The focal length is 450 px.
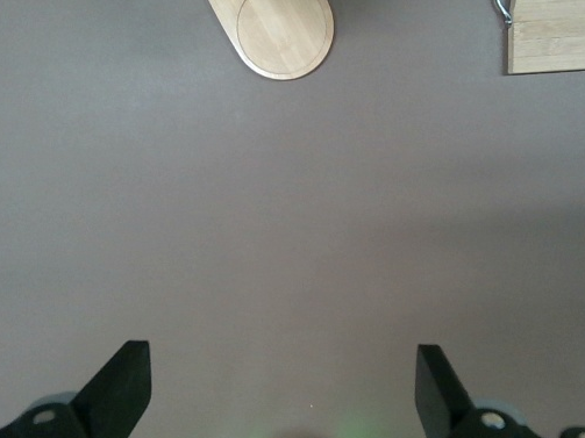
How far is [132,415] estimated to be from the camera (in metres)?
0.144

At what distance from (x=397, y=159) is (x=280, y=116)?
0.175 meters

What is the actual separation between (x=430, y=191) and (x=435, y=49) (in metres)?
0.196

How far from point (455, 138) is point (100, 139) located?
0.503m

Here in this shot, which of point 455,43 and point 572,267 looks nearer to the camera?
point 455,43

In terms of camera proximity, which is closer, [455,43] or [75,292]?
[455,43]

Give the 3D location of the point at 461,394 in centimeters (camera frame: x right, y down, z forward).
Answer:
(4.5, 4.7, 11.9)

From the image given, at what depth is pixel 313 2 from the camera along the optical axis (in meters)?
0.581

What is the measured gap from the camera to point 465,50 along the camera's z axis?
59.2cm

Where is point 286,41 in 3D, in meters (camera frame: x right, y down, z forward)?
(-0.007, -0.238, 0.594)

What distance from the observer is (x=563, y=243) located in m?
0.645

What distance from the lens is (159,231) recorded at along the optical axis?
67.6 centimetres

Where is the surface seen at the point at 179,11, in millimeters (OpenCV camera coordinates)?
(-152, -281, 602)

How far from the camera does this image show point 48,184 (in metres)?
0.668

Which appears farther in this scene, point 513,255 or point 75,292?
point 75,292

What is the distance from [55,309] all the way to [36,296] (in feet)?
0.111

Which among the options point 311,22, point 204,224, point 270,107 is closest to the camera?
point 311,22

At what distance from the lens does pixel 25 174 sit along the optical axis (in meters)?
0.667

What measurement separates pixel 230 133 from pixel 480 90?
13.89 inches

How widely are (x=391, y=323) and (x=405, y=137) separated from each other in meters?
0.282

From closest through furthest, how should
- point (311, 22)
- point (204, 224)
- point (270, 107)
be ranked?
point (311, 22), point (270, 107), point (204, 224)

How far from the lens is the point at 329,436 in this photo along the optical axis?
741mm

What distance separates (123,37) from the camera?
614mm
